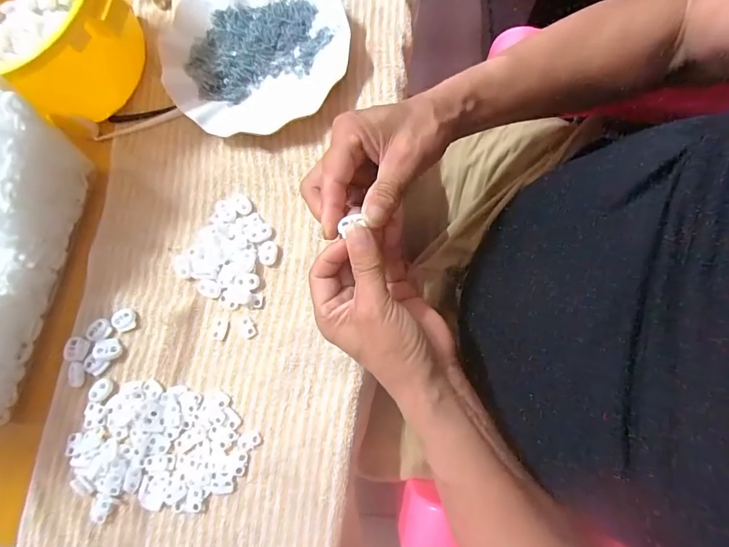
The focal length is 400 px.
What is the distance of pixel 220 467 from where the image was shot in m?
0.331

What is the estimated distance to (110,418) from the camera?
0.347 m

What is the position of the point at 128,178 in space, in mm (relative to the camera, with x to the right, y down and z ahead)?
(-234, -94, 393)

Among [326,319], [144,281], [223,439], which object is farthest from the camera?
[144,281]

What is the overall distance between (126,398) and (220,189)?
0.207 m

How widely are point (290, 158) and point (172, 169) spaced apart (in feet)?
0.393

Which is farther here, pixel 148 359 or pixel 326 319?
pixel 148 359

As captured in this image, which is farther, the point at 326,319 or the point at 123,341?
the point at 123,341

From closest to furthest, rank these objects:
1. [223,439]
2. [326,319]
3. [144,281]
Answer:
[326,319], [223,439], [144,281]

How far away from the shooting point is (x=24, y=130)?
30.0cm

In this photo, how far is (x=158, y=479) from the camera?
0.332 m

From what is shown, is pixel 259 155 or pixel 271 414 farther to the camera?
pixel 259 155

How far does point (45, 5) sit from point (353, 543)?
90.6cm

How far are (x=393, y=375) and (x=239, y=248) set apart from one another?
0.188 metres

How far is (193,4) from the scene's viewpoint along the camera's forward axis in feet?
1.335

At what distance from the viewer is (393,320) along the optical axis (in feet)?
0.860

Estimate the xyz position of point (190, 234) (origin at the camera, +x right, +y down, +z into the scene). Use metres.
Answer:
(-0.164, -0.036, 0.375)

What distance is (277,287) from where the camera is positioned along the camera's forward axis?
361 mm

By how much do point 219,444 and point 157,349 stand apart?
0.102 meters

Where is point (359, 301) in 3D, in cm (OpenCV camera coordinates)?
(-0.4, 1.9, 26.8)

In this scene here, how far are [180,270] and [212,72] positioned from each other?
20.0 cm

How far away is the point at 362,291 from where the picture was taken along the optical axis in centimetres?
26.9

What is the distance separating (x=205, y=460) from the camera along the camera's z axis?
33.3 cm
